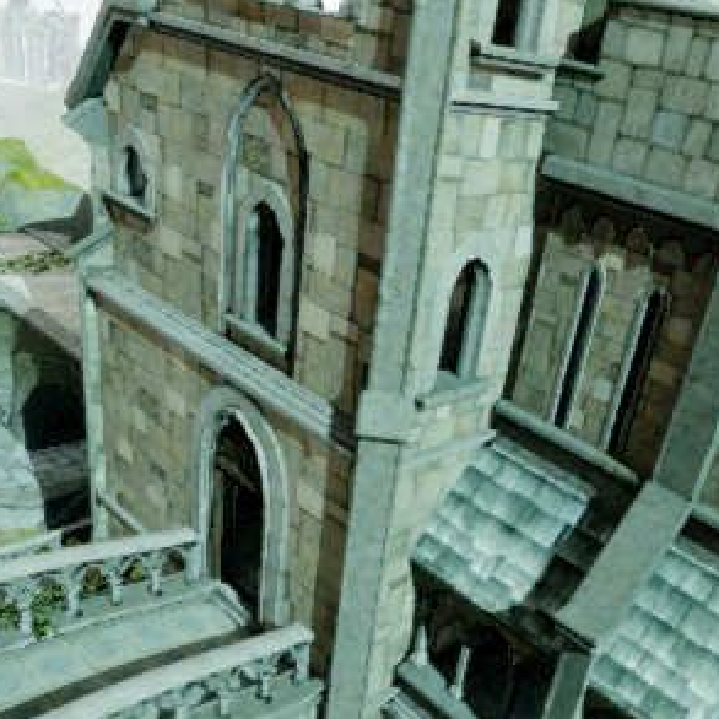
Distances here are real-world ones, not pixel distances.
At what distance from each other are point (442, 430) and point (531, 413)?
1.41 m

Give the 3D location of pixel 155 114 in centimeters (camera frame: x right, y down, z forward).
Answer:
(-293, -363, 1320)

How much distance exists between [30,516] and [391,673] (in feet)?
51.7

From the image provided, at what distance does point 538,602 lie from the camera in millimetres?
10566

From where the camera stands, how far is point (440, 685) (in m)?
12.5

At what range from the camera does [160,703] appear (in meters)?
11.7

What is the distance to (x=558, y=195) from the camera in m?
10.7

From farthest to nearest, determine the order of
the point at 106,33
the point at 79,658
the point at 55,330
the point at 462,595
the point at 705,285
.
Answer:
the point at 55,330
the point at 106,33
the point at 79,658
the point at 462,595
the point at 705,285

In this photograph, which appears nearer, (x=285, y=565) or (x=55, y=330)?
(x=285, y=565)

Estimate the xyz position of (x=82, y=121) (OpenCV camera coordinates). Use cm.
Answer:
(-434, -377, 1439)

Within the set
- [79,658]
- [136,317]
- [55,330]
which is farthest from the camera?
[55,330]

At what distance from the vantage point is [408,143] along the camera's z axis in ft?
29.8

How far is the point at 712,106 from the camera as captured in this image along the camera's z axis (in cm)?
869

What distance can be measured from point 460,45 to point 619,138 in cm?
228

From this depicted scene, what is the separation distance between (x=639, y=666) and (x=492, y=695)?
4844 millimetres

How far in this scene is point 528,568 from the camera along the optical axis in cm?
1087

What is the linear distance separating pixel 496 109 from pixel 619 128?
1537mm

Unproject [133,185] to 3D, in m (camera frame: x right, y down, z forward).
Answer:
(-3.61, -2.81, 14.49)

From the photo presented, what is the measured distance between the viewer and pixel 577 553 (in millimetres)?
10593

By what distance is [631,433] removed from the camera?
33.9ft

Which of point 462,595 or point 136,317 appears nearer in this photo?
point 462,595

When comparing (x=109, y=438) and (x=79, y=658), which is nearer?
(x=79, y=658)

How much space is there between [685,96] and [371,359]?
190 inches
